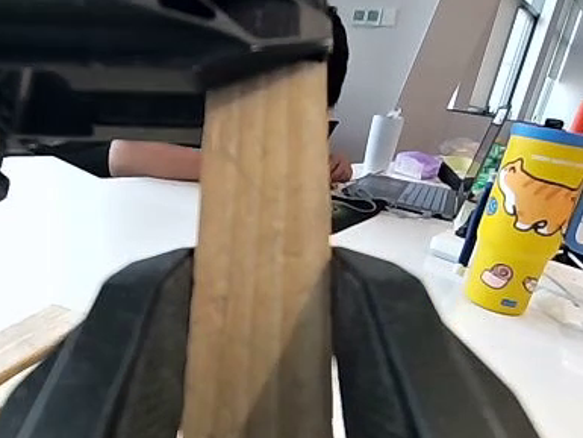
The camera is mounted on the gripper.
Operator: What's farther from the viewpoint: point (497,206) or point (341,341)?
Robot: point (497,206)
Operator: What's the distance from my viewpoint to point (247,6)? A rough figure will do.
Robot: approx. 4 in
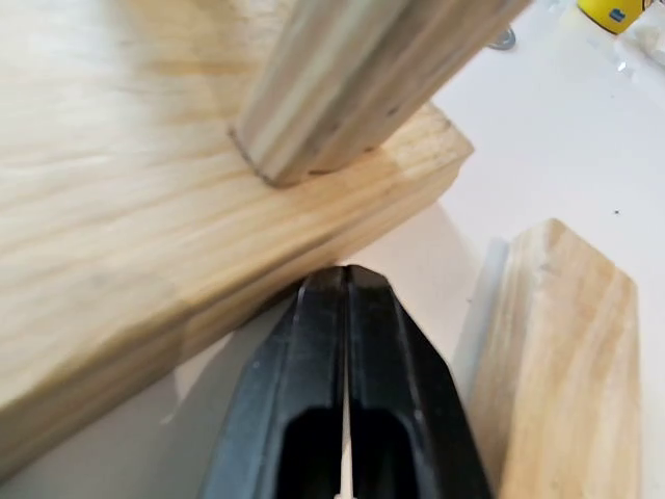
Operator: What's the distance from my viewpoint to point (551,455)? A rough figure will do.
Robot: approx. 3 in
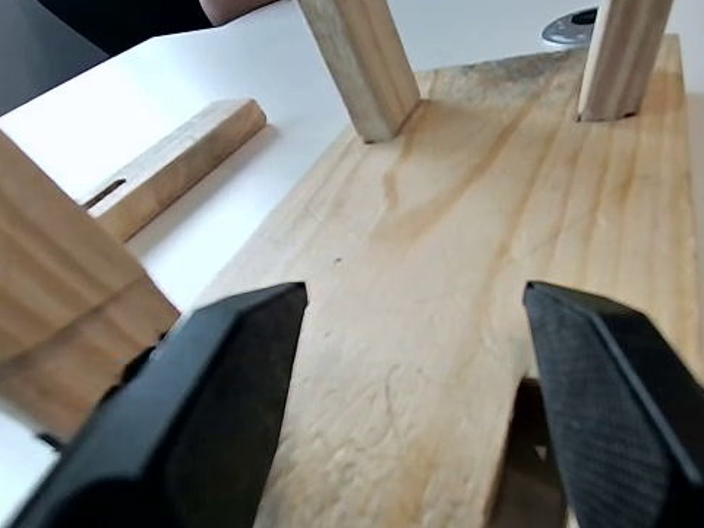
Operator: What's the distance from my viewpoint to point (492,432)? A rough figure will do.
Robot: approx. 3 in
